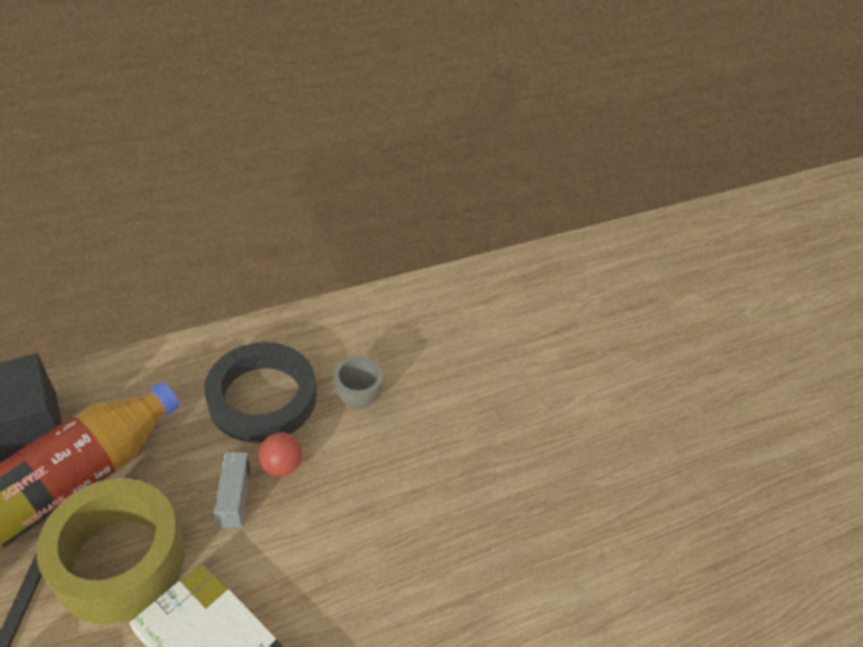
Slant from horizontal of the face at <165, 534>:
0 deg
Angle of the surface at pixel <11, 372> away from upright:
90 deg
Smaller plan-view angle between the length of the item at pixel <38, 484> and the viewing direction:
38 deg
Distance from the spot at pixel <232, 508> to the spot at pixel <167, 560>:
7.0 cm
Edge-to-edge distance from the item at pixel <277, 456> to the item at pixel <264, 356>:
1.1 cm
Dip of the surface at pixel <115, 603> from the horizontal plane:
89 deg
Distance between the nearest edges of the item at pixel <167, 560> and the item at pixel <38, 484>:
1.2 cm
